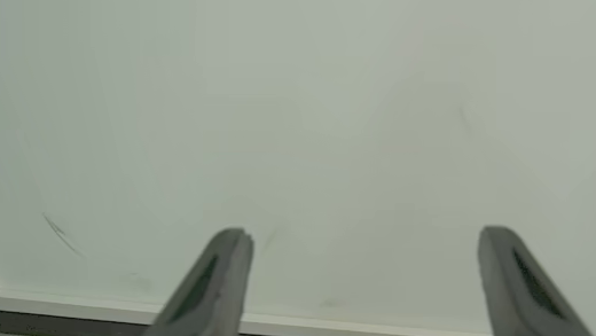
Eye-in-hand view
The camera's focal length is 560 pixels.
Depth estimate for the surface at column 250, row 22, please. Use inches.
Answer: 21.2 inches
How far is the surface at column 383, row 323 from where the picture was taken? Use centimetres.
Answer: 71.0 centimetres
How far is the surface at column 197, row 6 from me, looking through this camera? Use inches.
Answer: 21.1 inches
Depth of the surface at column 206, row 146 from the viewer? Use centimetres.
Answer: 60.5 centimetres
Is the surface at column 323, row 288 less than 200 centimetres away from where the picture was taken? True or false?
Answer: true
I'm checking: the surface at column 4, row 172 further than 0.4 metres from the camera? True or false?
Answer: true
